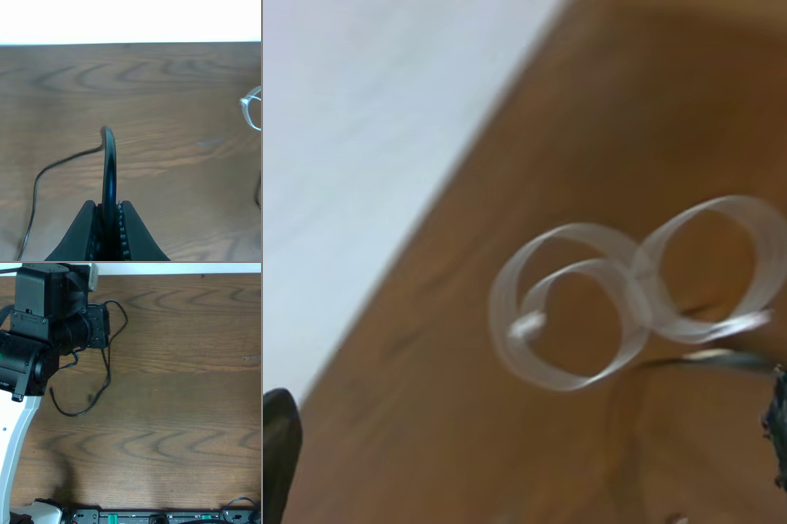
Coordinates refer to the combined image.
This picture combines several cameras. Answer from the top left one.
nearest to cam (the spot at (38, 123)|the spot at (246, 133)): The spot at (38, 123).
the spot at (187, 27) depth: 25.8 inches.
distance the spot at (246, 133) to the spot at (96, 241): 26.5 inches.
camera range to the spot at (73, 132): 19.3 inches.
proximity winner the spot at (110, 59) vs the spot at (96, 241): The spot at (96, 241).
